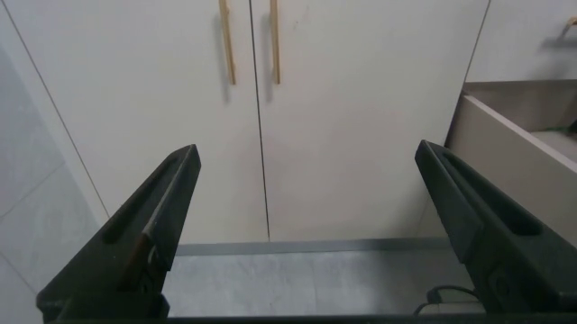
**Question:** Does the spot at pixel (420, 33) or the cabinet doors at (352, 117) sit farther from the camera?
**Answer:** The cabinet doors at (352, 117).

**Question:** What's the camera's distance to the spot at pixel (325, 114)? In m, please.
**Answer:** 0.580 metres.

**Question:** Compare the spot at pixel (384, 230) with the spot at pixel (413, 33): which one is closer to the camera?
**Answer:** The spot at pixel (413, 33).

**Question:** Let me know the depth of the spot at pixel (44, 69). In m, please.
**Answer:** 0.526 metres.

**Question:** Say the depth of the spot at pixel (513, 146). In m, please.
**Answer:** 0.458 metres.

